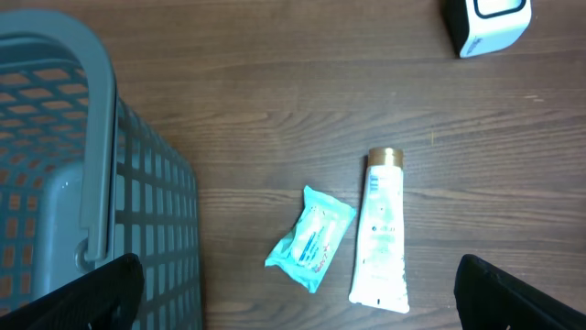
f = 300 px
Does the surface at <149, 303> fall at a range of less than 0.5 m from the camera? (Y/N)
Y.
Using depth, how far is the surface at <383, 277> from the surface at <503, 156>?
0.26 m.
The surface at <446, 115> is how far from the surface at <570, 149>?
0.18 m.
